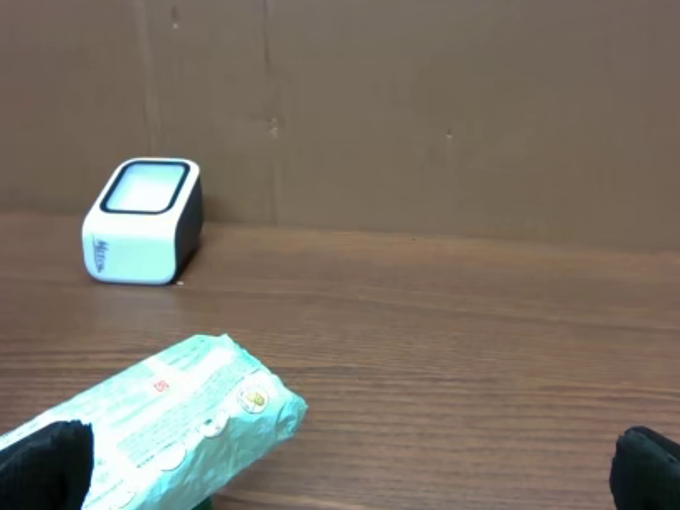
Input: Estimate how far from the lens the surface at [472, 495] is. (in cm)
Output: Around 30.4 cm
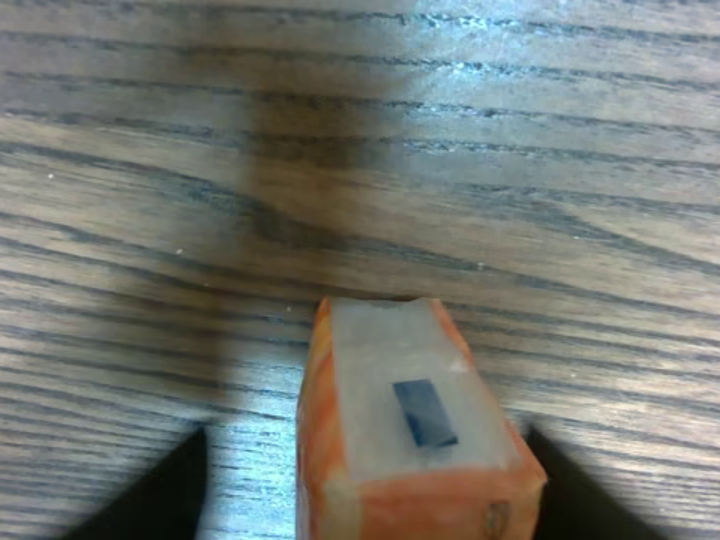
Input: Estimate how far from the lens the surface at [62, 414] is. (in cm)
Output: Around 10.1 cm
